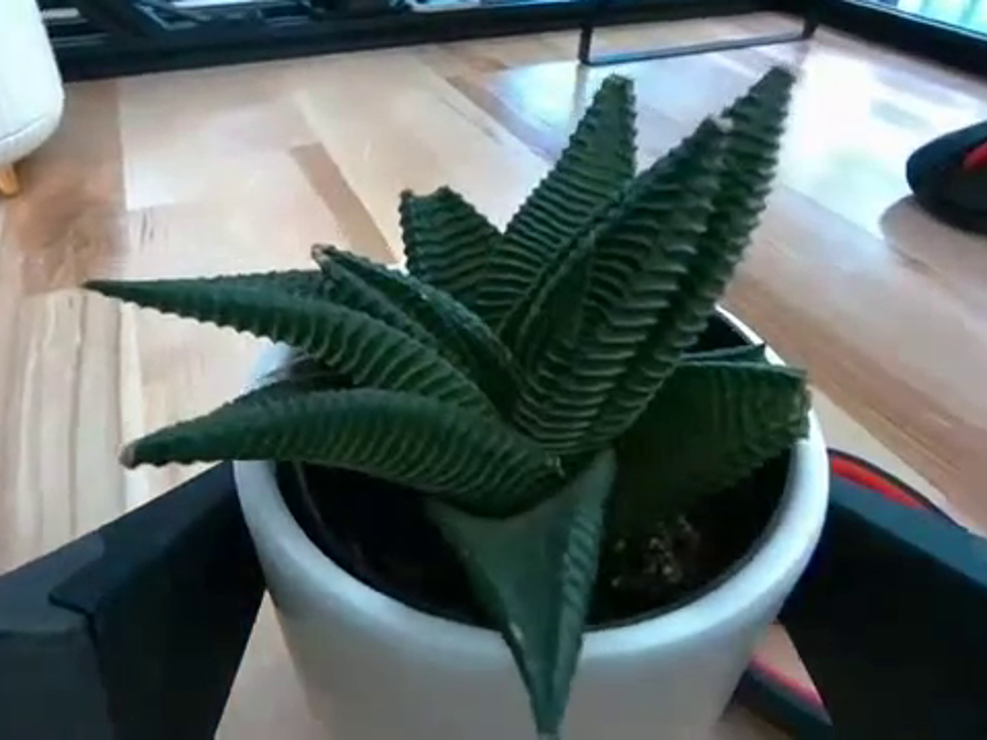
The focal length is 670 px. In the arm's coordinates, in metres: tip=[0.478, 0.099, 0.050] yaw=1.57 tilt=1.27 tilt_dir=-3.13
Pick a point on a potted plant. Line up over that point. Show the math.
Potted plant: pixel (537, 479)
Where the gripper would land: (532, 483)
Gap right in the picture ≈ -0.002 m
Gap up in the picture ≈ -0.022 m
Picture right, in the arm's axes = (cos(yaw), sin(yaw)) = (cos(1.57), sin(1.57)) = (0.001, 1.000)
Picture up, in the arm's axes = (-sin(yaw), cos(yaw)) = (-1.000, 0.001)
Move = gap right × picture right + gap up × picture up = -0.002 × (0.001, 1.000) + (-0.022) × (-1.000, 0.001) = (0.022, -0.002) m
Goal = tip + move = (0.478, 0.099) + (0.022, -0.002) = (0.500, 0.097) m
Length of the move = √(0.022² + (-0.002)²) = 0.022 m
Lined up before moving (within 0.02 m)? 0.022 ≥ 0.02, so no
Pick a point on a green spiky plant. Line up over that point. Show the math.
Green spiky plant: pixel (533, 401)
Where the gripper would land: (532, 483)
Gap right in the picture ≈ -0.002 m
Gap up in the picture ≈ -0.017 m, after correcting for the viewing angle (in raw pixels, the point is above the landing spot)
Picture right, in the arm's axes = (cos(yaw), sin(yaw)) = (cos(1.57), sin(1.57)) = (0.001, 1.000)
Picture up, in the arm's axes = (-sin(yaw), cos(yaw)) = (-1.000, 0.001)
Move = gap right × picture right + gap up × picture up = -0.002 × (0.001, 1.000) + (-0.017) × (-1.000, 0.001) = (0.017, -0.002) m
Goal = tip + move = (0.478, 0.099) + (0.017, -0.002) = (0.495, 0.097) m
Length of the move = √(0.017² + (-0.002)²) = 0.017 m
Lined up before moving (within 0.02 m)? 0.017 < 0.02, so yes
